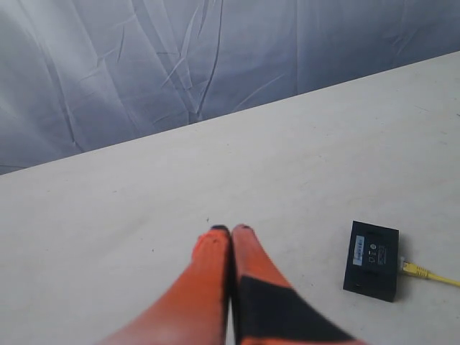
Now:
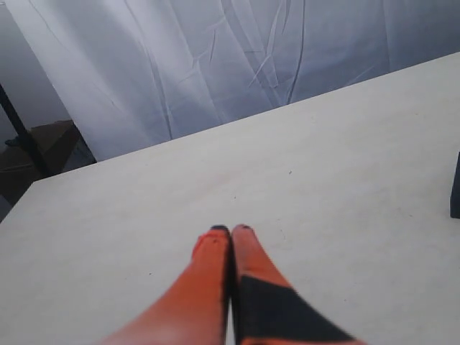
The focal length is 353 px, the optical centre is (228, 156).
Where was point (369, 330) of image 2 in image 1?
out of view
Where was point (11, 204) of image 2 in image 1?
out of view
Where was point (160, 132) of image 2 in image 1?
[60, 134]
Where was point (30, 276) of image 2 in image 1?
out of view
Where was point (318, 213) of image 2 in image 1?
hidden
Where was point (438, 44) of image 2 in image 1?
[341, 59]
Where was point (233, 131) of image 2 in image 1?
[146, 152]
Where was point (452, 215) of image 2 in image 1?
[344, 287]
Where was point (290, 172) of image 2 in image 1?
[207, 219]
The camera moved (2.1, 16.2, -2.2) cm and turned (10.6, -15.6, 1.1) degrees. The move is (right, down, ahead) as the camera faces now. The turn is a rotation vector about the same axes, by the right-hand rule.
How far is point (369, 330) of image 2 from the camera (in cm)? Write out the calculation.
Same point in image 1: out of view, so can't triangulate
Depth by eye ≈ 28.3 cm
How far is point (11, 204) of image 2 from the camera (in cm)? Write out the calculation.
Same point in image 1: out of view, so can't triangulate
Depth by eye ≈ 89.9 cm
